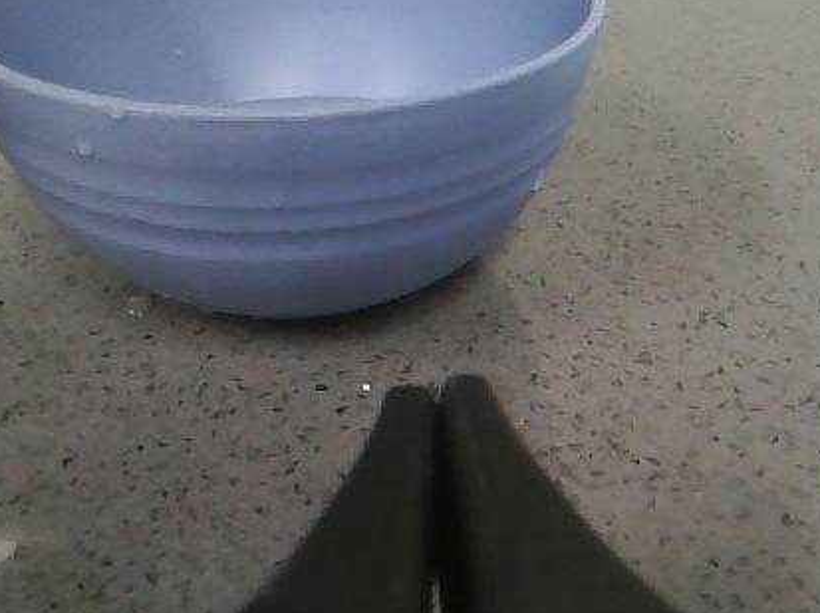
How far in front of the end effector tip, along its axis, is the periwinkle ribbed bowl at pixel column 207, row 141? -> about 2.6 inches
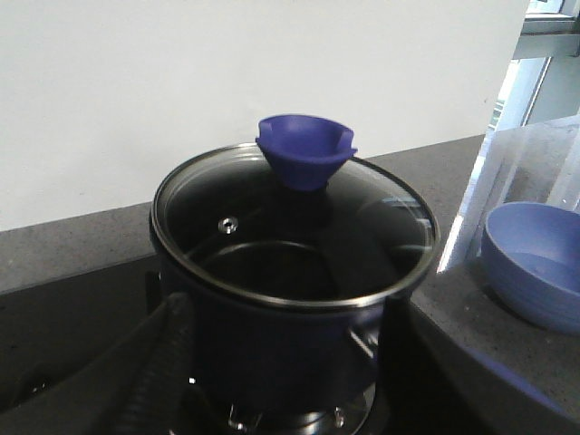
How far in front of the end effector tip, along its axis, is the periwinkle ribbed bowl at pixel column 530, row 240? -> about 12.6 inches
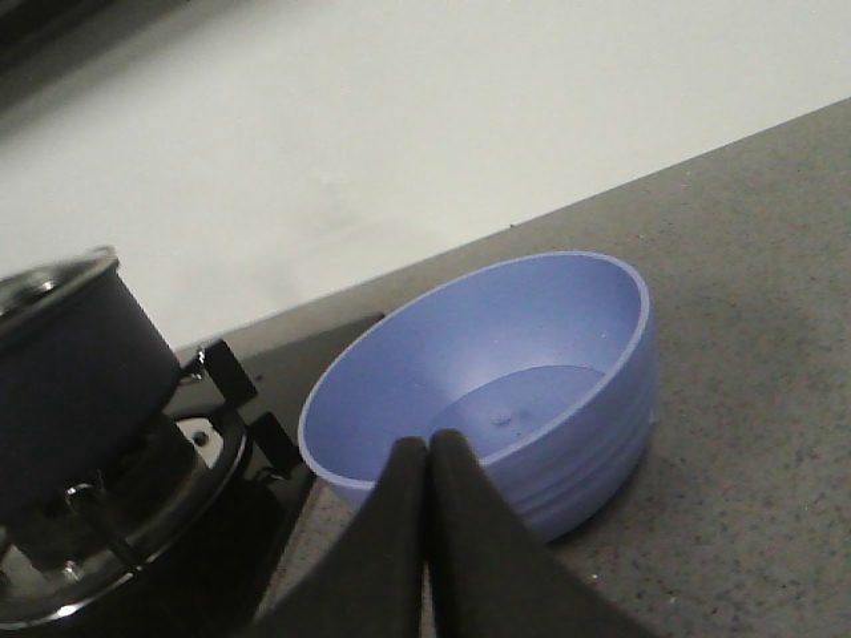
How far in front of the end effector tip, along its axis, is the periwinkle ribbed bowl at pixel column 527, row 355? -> about 7.9 inches
